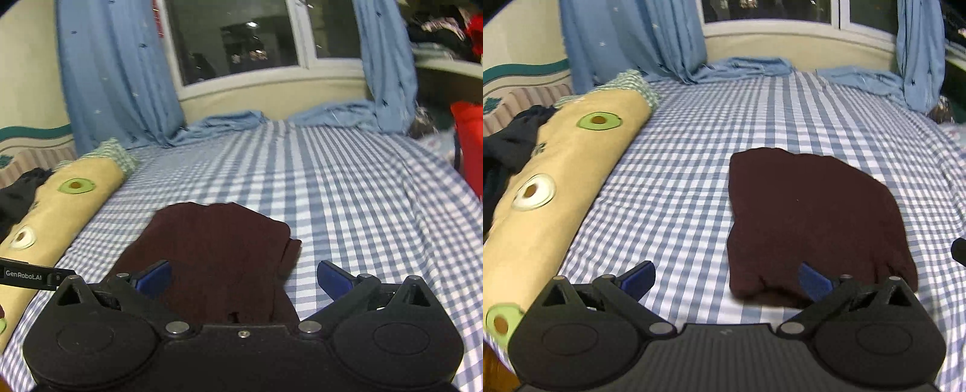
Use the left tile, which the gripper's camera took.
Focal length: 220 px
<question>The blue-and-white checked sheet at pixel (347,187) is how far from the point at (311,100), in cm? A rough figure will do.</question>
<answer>A straight line from the point at (311,100) to the blue-and-white checked sheet at pixel (347,187) would be 84 cm long.</answer>
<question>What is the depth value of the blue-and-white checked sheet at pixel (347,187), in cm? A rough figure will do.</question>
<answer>The blue-and-white checked sheet at pixel (347,187) sits 54 cm from the camera.</answer>
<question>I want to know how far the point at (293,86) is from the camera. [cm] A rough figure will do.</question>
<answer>The camera sees the point at (293,86) at a depth of 112 cm.</answer>
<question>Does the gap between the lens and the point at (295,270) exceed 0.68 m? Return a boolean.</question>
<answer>False</answer>
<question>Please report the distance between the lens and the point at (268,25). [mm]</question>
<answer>The point at (268,25) has a depth from the camera of 1028 mm.</answer>
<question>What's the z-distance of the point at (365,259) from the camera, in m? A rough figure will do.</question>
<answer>In this image, the depth of the point at (365,259) is roughly 0.35 m.</answer>
